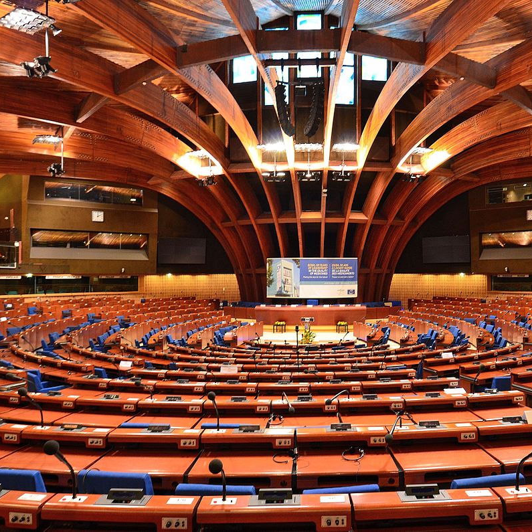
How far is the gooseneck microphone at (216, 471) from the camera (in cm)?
280.5
